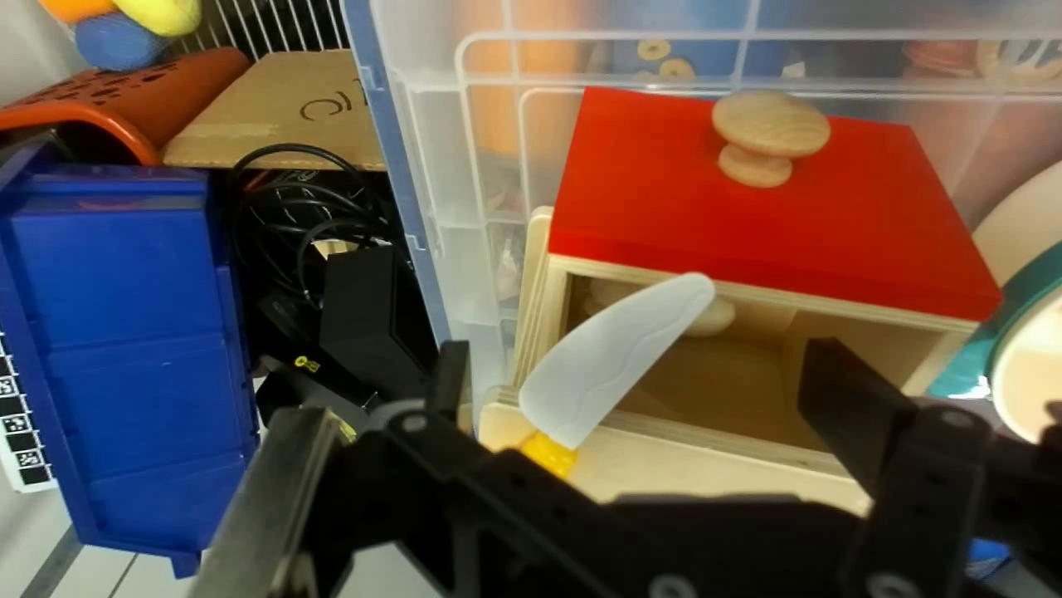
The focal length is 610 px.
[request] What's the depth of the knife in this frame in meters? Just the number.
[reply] 0.168
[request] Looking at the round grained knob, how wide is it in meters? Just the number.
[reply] 0.028
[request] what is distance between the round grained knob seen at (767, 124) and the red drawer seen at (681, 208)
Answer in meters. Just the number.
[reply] 0.032
